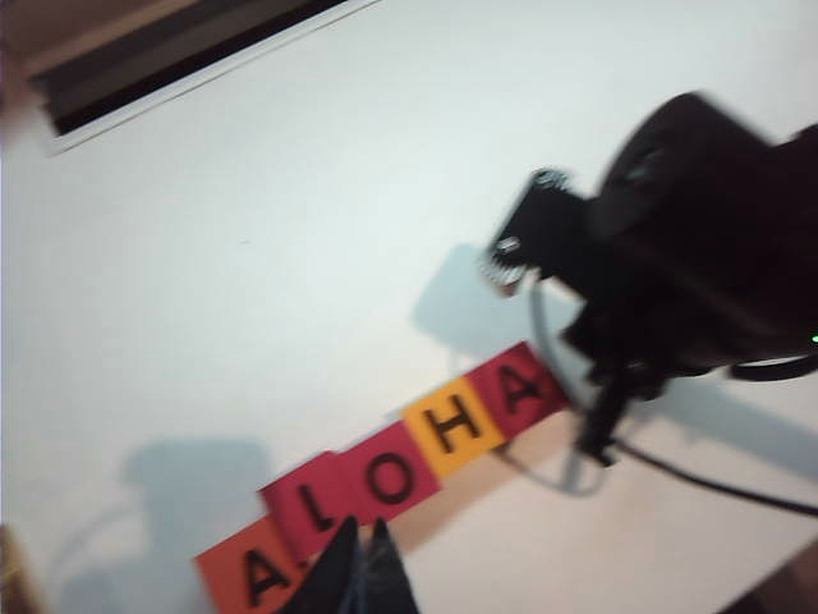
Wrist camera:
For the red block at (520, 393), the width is 4.8 cm.
